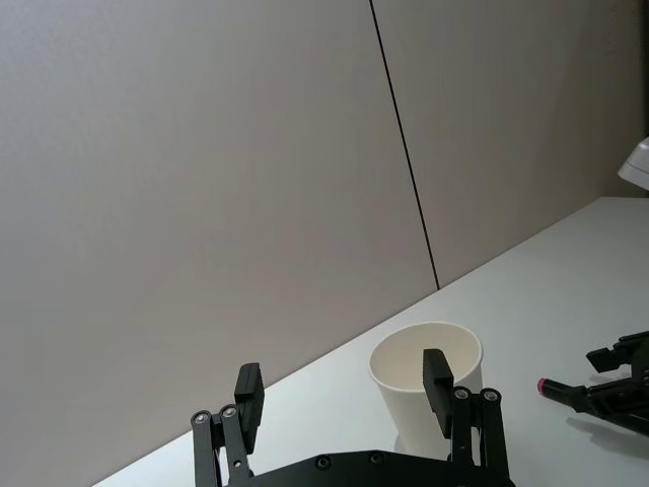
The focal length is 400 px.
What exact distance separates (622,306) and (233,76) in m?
0.527

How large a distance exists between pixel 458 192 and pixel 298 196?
0.875 feet

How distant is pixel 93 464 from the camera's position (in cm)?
43.5

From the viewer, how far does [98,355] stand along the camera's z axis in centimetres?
42.3

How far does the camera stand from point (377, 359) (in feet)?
1.108

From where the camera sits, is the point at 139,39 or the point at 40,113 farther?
the point at 139,39

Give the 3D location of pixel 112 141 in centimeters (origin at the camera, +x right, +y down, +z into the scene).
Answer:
(-21.7, -9.7, 40.2)

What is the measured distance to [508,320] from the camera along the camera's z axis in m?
0.505

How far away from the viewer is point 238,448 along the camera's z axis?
5.55 inches

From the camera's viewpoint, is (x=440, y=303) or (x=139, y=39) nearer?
(x=139, y=39)

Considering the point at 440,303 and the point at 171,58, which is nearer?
the point at 171,58

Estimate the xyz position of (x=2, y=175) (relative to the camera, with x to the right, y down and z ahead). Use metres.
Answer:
(-0.298, -0.058, 0.363)

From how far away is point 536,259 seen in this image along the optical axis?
24.67 inches

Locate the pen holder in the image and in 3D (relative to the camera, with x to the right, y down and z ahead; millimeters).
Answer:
(406, 410), at (58, 125, 288)

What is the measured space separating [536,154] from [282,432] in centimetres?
59.2

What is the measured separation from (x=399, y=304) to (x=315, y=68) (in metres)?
0.349

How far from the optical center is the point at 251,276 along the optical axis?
491 millimetres

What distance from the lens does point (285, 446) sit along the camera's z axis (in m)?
0.410
